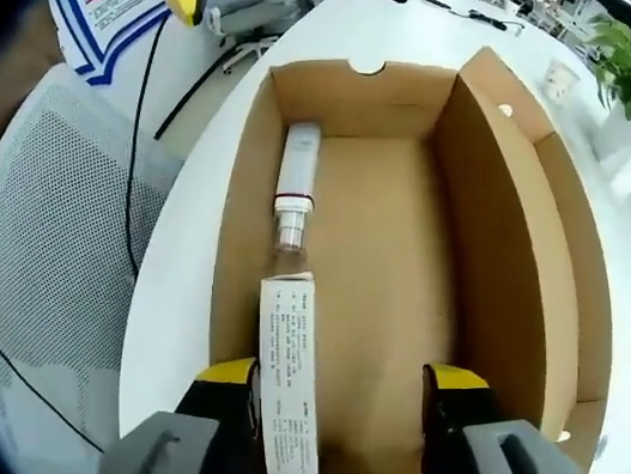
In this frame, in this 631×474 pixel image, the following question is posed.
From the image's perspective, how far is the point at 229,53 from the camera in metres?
1.652

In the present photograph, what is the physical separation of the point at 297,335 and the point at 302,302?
0.016 meters

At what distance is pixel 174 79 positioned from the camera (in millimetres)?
1354

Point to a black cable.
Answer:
(135,131)

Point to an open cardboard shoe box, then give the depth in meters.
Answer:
(376, 250), 0.190 meters

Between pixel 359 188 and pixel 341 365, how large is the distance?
0.468 feet

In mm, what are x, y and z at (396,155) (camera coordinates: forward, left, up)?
(222, -76, 79)

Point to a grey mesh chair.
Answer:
(41, 262)

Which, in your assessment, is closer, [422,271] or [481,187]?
[481,187]

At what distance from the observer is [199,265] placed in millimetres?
203

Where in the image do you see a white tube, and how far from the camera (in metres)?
(296, 178), 0.188 metres

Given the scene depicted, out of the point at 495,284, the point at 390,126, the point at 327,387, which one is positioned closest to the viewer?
the point at 495,284

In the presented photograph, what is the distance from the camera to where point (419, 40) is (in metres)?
0.331

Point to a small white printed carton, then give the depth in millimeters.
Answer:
(286, 382), 98 millimeters

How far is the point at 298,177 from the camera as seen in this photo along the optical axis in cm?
18.8

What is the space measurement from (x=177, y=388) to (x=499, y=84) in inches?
15.22

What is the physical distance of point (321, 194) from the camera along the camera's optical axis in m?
0.212

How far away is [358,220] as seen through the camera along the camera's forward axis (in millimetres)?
200

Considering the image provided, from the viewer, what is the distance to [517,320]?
0.100 meters

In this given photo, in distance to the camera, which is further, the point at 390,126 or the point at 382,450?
the point at 390,126

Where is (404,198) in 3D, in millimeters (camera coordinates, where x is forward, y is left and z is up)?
(205, -75, 34)

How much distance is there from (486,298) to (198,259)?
22.7cm
